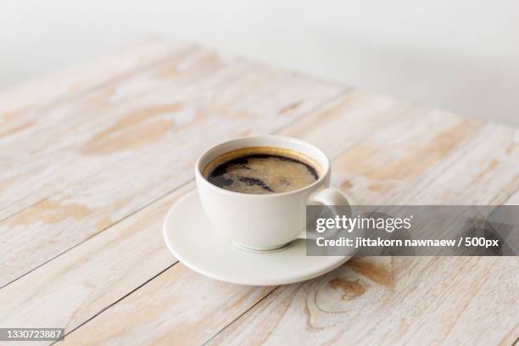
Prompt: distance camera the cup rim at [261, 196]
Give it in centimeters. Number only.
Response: 65.6

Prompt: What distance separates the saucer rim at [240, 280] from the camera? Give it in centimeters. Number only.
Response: 65.9

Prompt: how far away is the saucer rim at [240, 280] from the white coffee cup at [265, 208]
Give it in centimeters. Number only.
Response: 5.3

